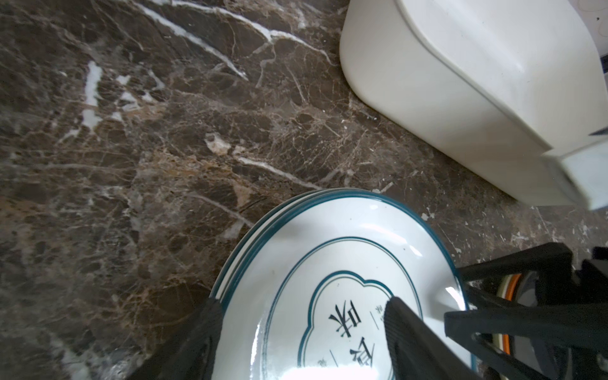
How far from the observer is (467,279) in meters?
0.18

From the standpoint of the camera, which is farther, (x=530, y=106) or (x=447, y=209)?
(x=530, y=106)

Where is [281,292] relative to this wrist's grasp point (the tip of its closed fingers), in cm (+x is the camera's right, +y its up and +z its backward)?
(-1.0, -0.3, -2.6)

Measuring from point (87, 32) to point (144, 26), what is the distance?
3.1 cm

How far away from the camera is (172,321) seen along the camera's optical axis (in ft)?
0.40

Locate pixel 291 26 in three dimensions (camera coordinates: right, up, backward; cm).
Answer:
(-0.9, 13.6, -19.0)

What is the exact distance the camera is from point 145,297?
0.387 feet

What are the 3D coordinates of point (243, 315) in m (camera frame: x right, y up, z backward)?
(-0.029, -0.059, -0.107)

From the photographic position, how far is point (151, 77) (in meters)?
0.14

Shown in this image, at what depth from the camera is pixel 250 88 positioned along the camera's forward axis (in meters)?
0.16

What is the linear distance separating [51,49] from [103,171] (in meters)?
0.07

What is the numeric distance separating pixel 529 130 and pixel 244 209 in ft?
0.74

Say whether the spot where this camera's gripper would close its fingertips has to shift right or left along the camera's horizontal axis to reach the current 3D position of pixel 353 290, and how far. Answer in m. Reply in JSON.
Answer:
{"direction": "right", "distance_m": 0.035}

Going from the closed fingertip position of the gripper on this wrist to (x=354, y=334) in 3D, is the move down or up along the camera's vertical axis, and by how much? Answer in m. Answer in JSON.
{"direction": "down", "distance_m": 0.034}

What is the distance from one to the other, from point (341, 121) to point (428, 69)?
73mm

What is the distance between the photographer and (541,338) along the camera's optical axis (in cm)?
11.0

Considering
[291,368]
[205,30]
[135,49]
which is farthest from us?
[205,30]

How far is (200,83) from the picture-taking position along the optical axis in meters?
0.15

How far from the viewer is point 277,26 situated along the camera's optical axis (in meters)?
0.18

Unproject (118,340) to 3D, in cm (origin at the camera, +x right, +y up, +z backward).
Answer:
(-9.5, -7.4, -11.1)

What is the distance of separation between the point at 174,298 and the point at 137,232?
4.1 cm

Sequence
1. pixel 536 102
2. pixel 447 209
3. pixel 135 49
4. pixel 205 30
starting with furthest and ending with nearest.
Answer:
pixel 536 102, pixel 447 209, pixel 205 30, pixel 135 49

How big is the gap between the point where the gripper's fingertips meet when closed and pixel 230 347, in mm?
40

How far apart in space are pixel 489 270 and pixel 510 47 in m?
0.37

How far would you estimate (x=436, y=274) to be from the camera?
0.16 m
